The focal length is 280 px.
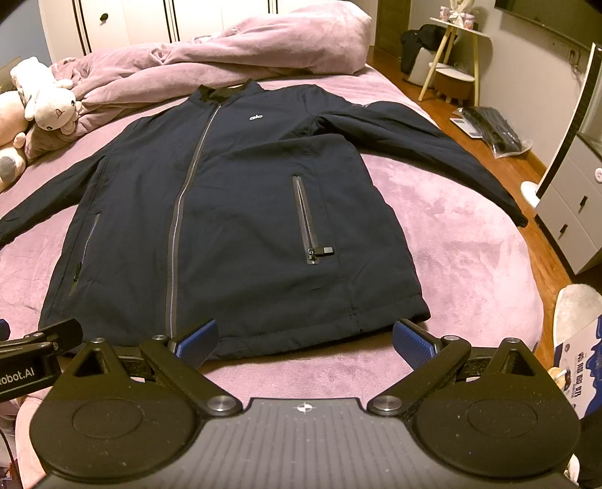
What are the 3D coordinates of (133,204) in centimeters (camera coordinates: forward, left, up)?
(39.7, 28.4, 8.4)

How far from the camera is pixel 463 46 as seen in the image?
1494mm

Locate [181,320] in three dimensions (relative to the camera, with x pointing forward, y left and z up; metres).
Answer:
(0.291, 0.139, -0.075)

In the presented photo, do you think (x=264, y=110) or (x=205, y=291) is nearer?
(x=205, y=291)

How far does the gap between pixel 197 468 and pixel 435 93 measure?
252.8 centimetres

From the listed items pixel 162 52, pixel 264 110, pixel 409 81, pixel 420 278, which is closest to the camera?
pixel 420 278

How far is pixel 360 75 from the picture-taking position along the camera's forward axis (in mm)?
751

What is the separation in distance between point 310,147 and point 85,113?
866 mm

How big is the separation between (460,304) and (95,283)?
1.578 feet

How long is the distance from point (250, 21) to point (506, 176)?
1541mm

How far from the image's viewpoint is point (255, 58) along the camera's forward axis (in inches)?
26.89

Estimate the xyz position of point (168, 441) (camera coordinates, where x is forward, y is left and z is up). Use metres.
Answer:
(0.040, 0.026, -0.036)

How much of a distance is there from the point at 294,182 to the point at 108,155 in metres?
0.440

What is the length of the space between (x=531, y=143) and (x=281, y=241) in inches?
75.55

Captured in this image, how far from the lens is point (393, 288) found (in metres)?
0.289

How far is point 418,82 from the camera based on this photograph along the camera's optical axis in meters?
1.900

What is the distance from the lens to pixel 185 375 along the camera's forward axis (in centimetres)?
6.7

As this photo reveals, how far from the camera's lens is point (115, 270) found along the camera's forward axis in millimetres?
321

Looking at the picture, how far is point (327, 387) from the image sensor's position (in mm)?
264

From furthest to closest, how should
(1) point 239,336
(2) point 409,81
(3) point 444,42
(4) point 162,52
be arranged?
(2) point 409,81, (3) point 444,42, (4) point 162,52, (1) point 239,336

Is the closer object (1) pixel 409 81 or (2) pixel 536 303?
(2) pixel 536 303

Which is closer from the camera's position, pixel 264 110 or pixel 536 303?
pixel 536 303

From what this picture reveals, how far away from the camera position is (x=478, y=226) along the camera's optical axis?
1.194 feet
